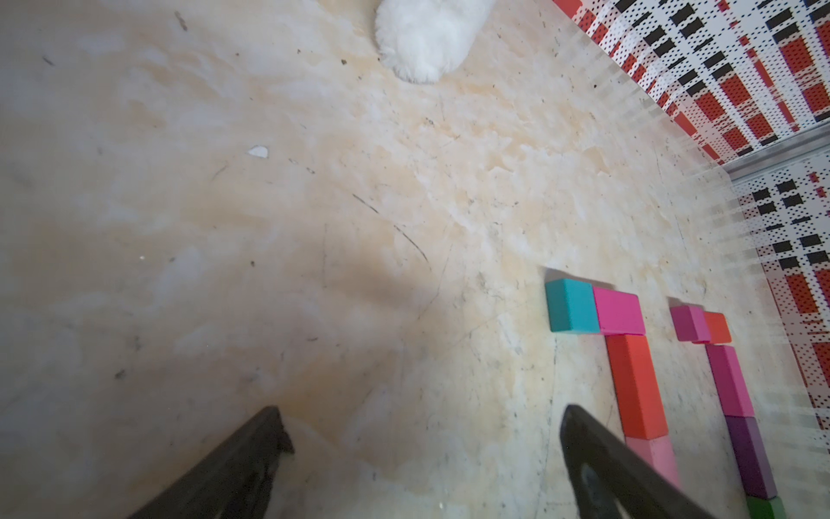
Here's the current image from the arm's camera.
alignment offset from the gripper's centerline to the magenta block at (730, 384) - 29.9cm to the right; 14.1cm down
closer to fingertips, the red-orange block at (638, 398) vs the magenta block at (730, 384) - The red-orange block
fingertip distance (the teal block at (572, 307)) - 12.5cm
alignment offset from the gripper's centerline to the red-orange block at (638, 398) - 14.2cm to the right; 7.5cm down
